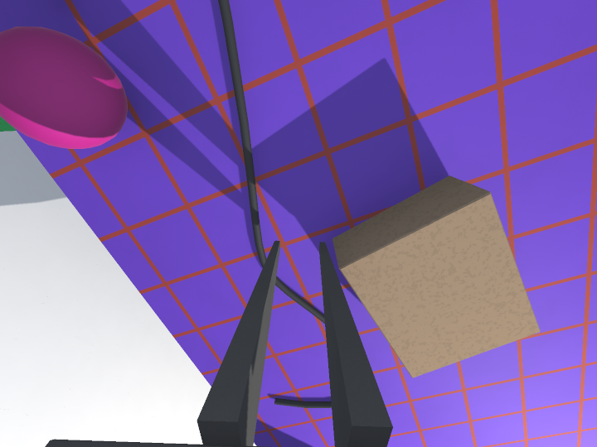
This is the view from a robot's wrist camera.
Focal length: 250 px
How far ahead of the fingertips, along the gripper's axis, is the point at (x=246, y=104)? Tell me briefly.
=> 18 millimetres from the fingertips.
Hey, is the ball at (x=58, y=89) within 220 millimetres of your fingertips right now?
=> Yes.
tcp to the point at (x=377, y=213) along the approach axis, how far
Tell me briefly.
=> Approximately 15 millimetres.
